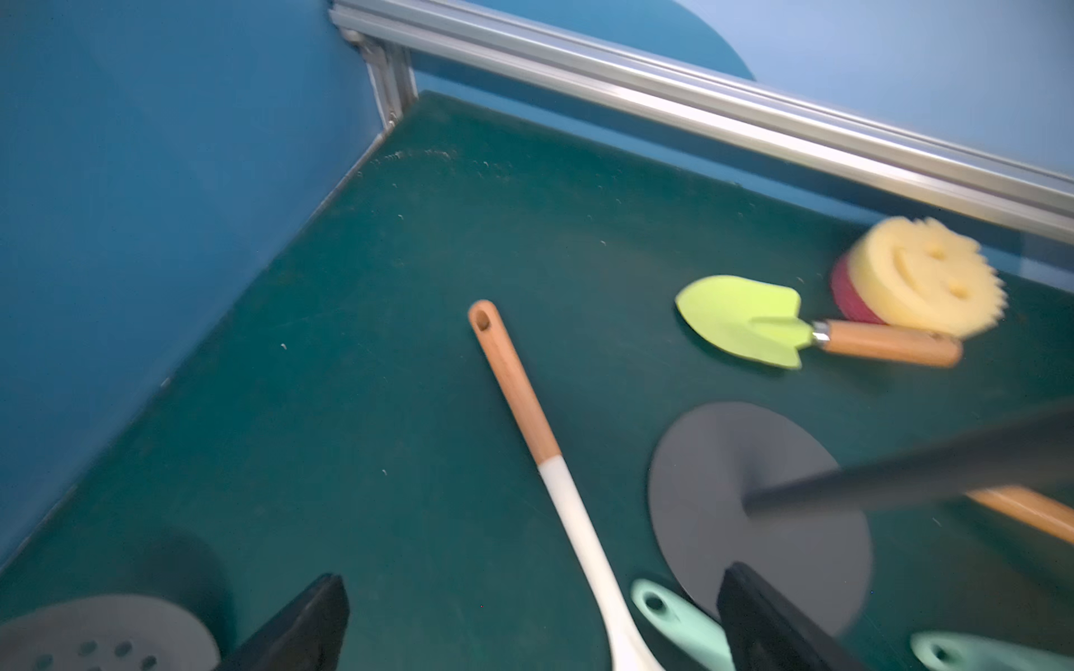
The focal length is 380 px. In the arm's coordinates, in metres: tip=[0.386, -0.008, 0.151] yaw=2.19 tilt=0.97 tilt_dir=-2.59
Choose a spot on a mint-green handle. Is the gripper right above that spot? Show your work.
Mint-green handle: pixel (681, 622)
Going straight down, the gripper lands at: (508, 578)
Gap right in the image: about 0.093 m
Gap up in the image: about -0.021 m
Image right, in the arm's axes = (cos(yaw), sin(yaw)) = (cos(2.19), sin(2.19)) = (-0.580, 0.814)
Image up, in the arm's axes = (-sin(yaw), cos(yaw)) = (-0.814, -0.580)
Move = gap right * image right + gap up * image up = 0.093 * (-0.580, 0.814) + (-0.021) * (-0.814, -0.580) = (-0.037, 0.088) m
Goal = tip + move = (0.386, -0.008) + (-0.037, 0.088) = (0.349, 0.080) m
Length of the move = sqrt((-0.037)^2 + 0.088^2) = 0.095 m
Lined up (within 0.02 m)? 0.095 >= 0.02, so no
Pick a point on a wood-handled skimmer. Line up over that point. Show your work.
Wood-handled skimmer: pixel (514, 383)
Going straight down, the gripper lands at: (508, 578)
Gap right in the image: about 0.001 m
Gap up in the image: about 0.108 m
Image right, in the arm's axes = (cos(yaw), sin(yaw)) = (cos(2.19), sin(2.19)) = (-0.580, 0.814)
Image up, in the arm's axes = (-sin(yaw), cos(yaw)) = (-0.814, -0.580)
Move = gap right * image right + gap up * image up = 0.001 * (-0.580, 0.814) + 0.108 * (-0.814, -0.580) = (-0.088, -0.062) m
Goal = tip + move = (0.386, -0.008) + (-0.088, -0.062) = (0.298, -0.070) m
Length of the move = sqrt((-0.088)^2 + (-0.062)^2) = 0.108 m
Lined up to begin with (within 0.02 m)? 0.108 >= 0.02, so no
